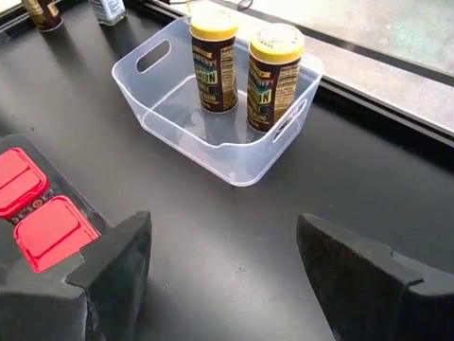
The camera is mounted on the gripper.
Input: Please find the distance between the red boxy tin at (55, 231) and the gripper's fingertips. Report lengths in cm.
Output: around 17 cm
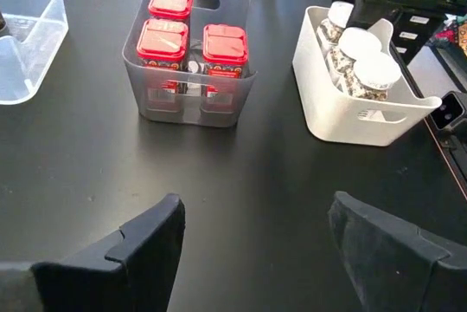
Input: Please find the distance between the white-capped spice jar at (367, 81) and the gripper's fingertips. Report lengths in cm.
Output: around 25 cm
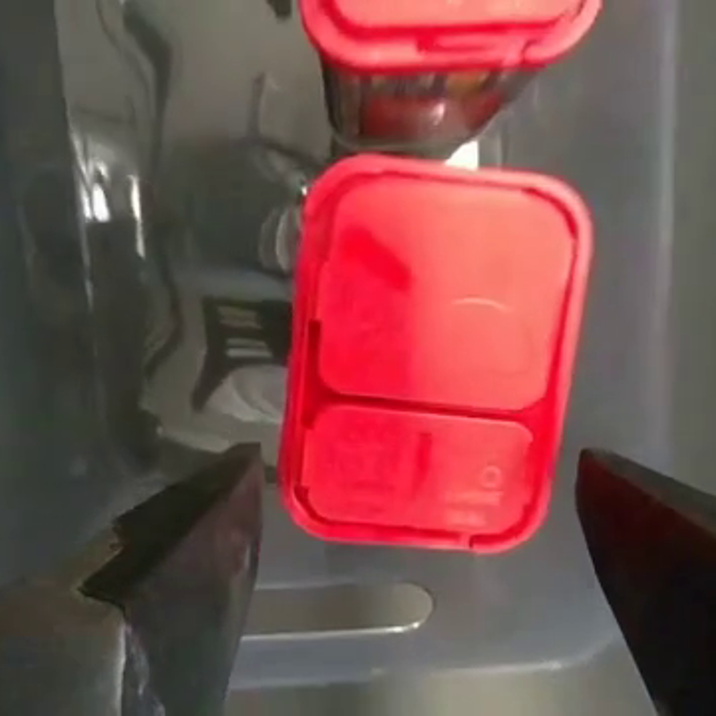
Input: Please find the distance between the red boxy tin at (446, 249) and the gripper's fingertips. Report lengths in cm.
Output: around 4 cm
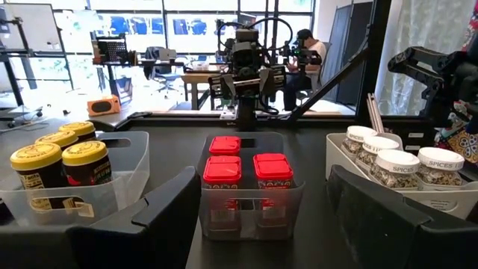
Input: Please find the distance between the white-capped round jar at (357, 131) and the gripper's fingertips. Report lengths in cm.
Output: around 34 cm
